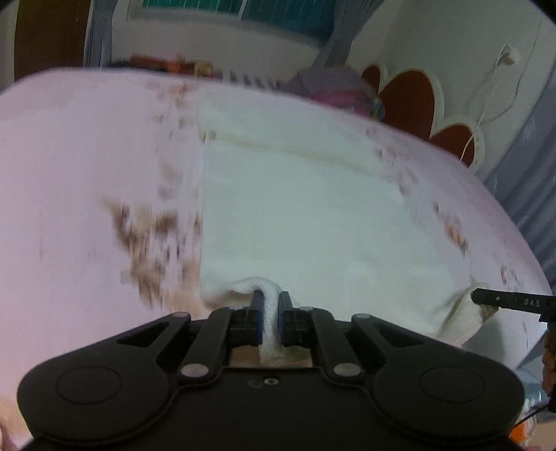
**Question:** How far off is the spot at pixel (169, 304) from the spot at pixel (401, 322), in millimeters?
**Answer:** 241 millimeters.

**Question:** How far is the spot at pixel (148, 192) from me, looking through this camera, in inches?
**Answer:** 10.7 inches.

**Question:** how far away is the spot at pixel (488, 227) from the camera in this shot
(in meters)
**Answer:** 0.586 meters.

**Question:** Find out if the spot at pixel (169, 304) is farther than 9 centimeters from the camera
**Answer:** Yep.

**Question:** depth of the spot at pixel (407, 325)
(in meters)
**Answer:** 0.252 meters.

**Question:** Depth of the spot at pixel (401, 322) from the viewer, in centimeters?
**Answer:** 25.4 centimeters.

